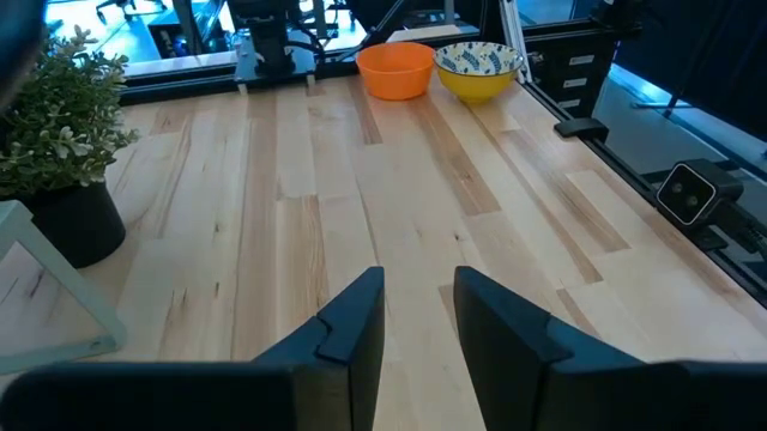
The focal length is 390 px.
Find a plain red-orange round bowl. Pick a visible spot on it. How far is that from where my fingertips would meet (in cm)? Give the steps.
Where the fingertips would meet: pixel (422, 287), depth ≈ 11.0 cm
Plain red-orange round bowl: pixel (385, 77), depth ≈ 53.9 cm
Ahead = object depth - fingertip depth = 53.9 - 11.0 = 42.9 cm
Right of the fingertips ≈ -1.1 cm
Down from the fingertips ≈ -21.7 cm
Distance = sqrt(ahead^2 + right^2 + down^2) = sqrt(42.9^2 + (-1.1)^2 + (-21.7)^2) = 48.1 cm
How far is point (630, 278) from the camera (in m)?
0.32
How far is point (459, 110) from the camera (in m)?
0.53
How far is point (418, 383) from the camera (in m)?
0.26
